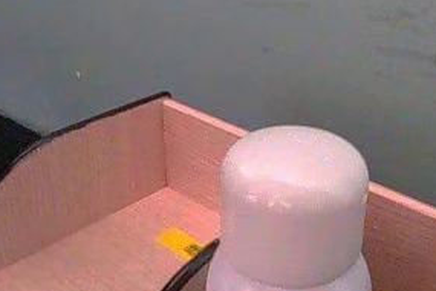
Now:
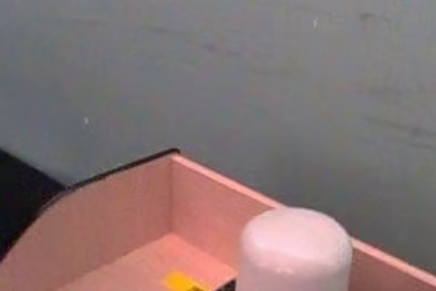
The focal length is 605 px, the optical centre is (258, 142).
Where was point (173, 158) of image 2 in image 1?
[163, 102]
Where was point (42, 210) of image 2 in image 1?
[16, 162]
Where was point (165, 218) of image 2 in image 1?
[158, 170]
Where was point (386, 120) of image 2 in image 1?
[401, 49]
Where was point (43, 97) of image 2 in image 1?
[33, 52]
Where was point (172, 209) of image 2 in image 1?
[165, 160]
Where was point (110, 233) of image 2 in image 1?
[96, 188]
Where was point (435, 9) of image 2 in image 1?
out of view
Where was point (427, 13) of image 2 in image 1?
out of view
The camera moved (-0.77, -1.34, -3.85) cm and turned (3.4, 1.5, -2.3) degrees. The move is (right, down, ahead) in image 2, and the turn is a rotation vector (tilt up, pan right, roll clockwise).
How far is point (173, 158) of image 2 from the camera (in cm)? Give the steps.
Same point in image 1: (163, 102)
Lens distortion: small
Without the rotation = (163, 102) rotated by (-3.4, -1.5, 2.3) degrees = (148, 134)
Parallax in x = 148 − 173 = -25 px
Pixels from centre = 148 − 258 = -110 px
Depth = (focal length × move right − pixels from centre × move ahead) ÷ parallax = (605 × (-0.77) − (-110) × (-3.85)) ÷ (-25) = (-465.85 − 423.5) ÷ (-25) = -889.35 ÷ (-25) = 35.6 cm
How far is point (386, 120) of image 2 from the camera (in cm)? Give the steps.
Same point in image 1: (401, 49)
Lens distortion: small
Without the rotation = (401, 49) rotated by (-3.4, -1.5, 2.3) degrees = (386, 91)
Parallax in y = 91 − 120 = -29 px
Pixels from centre = 91 − 142 = -51 px
Depth = (focal length × move down − pixels from centre × move ahead) ÷ parallax = (605 × (-1.34) − (-51) × (-3.85)) ÷ (-29) = (-810.7 − 196.35) ÷ (-29) = -1007.05 ÷ (-29) = 34.7 cm
